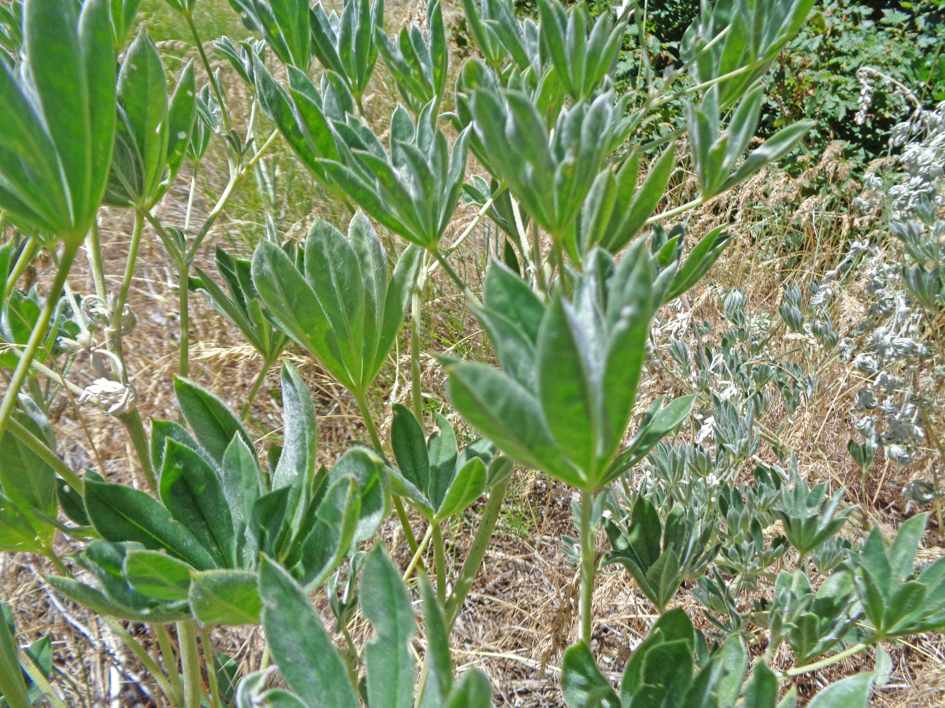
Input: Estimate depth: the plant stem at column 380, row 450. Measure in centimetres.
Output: 36.1 cm
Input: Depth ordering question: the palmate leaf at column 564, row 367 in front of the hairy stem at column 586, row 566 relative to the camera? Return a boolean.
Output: True
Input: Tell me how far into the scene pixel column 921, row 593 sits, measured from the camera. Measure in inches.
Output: 14.4 in
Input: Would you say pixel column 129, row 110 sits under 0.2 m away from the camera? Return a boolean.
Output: False
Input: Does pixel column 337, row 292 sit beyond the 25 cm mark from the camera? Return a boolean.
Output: True
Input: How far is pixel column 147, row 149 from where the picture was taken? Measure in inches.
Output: 14.2 in
